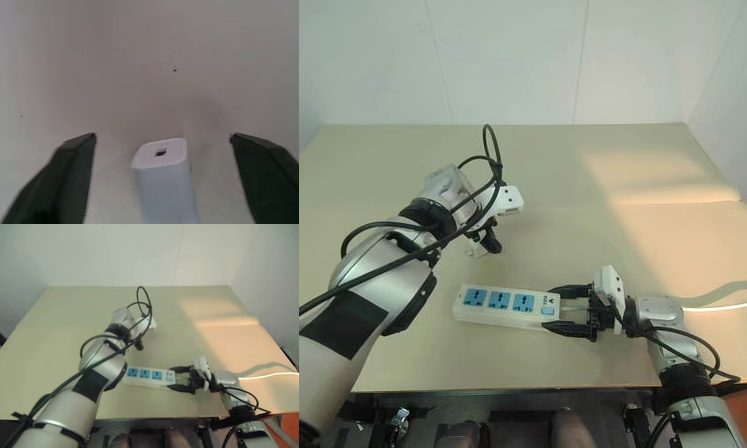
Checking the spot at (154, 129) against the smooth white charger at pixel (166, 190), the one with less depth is the smooth white charger at pixel (166, 190).
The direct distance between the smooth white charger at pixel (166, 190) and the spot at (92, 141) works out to 38 mm.
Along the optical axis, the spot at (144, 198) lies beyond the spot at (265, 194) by 22 mm.
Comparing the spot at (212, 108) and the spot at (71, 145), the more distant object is the spot at (212, 108).
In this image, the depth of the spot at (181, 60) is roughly 122 mm.
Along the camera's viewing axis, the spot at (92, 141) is 104 mm out.
